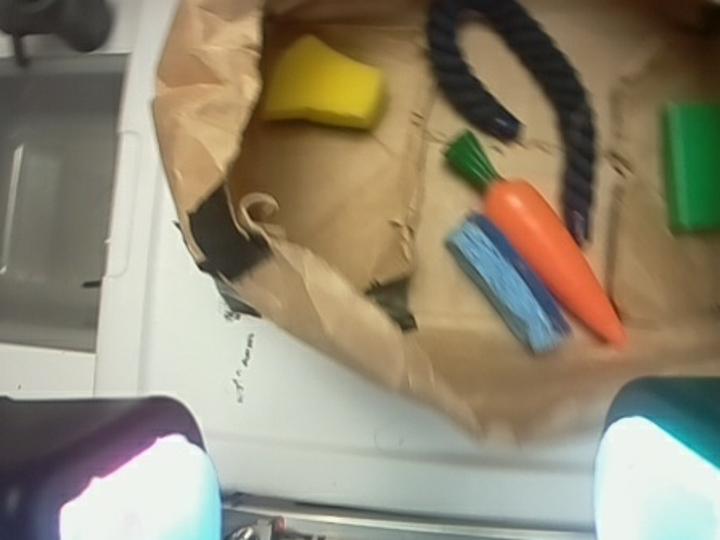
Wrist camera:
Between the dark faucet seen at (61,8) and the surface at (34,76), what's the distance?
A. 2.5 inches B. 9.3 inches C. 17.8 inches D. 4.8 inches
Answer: A
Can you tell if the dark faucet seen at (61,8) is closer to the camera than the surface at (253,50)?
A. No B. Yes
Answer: A
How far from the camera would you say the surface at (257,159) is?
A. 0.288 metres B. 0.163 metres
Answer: A
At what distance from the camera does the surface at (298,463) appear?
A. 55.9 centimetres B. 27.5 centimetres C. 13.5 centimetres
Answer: B
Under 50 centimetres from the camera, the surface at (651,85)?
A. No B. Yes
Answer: B
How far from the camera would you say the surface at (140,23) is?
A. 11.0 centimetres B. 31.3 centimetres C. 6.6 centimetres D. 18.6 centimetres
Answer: B
